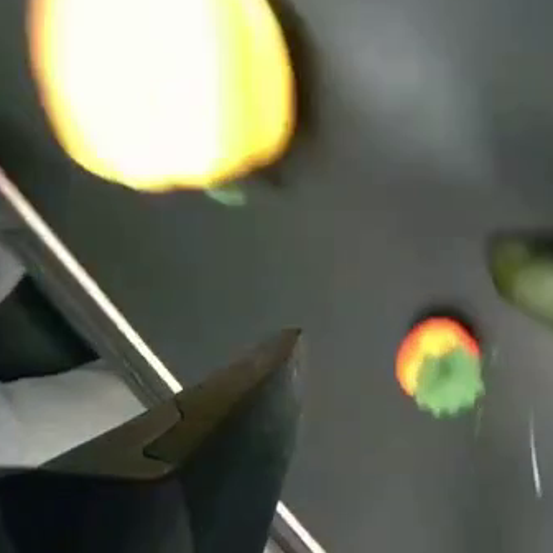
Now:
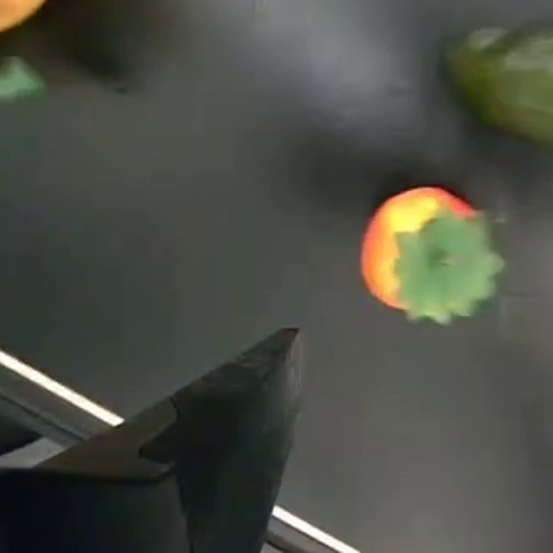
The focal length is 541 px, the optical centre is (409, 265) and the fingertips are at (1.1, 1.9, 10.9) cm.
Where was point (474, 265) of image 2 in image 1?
[466, 385]
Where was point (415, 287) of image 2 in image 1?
[425, 388]
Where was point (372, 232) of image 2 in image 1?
[409, 344]
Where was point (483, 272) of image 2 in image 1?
[470, 391]
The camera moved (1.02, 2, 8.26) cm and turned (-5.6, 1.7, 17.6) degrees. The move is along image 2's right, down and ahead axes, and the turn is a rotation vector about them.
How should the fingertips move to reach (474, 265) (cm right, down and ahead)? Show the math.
Match in image 1: (466, 385)
Lens distortion: small
Corrected for the turn = (466, 385) rotated by (5.6, -1.7, -17.6) degrees = (474, 311)
Parallax in y = 311 − 265 = 46 px
Pixels from centre = 311 − 265 = 46 px
Depth = (focal length × move down − pixels from centre × move ahead) / parallax = (541 × 2 − 46 × 8.26) / 46 = (1082 − 379.96) / 46 = 702.04 / 46 = 15.3 cm
Right of the camera = (x − centre x) × depth / focal length = (474 − 409) × 15.3 / 541 = 1.8 cm
Down from the camera = (y − centre y) × depth / focal length = (265 − 265) × 15.3 / 541 = 0.0 cm
Offset = (right, down, depth) − fingertips = (1.8, 0.0, 15.3) − (1.1, 1.9, 10.9) = (0.7, -1.9, 4.4) cm
If I closed now, would that point be between the fingertips? no
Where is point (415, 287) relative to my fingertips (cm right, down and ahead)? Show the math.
Match in image 1: (425, 388)
Lens distortion: small
Corrected for the turn = (425, 388) rotated by (5.6, -1.7, -17.6) degrees = (437, 326)
Parallax in y = 326 − 287 = 39 px
Pixels from centre = 326 − 265 = 61 px
Depth = (focal length × move down − pixels from centre × move ahead) / parallax = (541 × 2 − 61 × 8.26) / 39 = (1082 − 503.86) / 39 = 578.14 / 39 = 14.8 cm
Right of the camera = (x − centre x) × depth / focal length = (415 − 409) × 14.8 / 541 = 0.2 cm
Down from the camera = (y − centre y) × depth / focal length = (287 − 265) × 14.8 / 541 = 0.6 cm
Offset = (right, down, depth) − fingertips = (0.2, 0.6, 14.8) − (1.1, 1.9, 10.9) = (-0.9, -1.3, 3.9) cm
If I closed now, would that point be between the fingertips? no
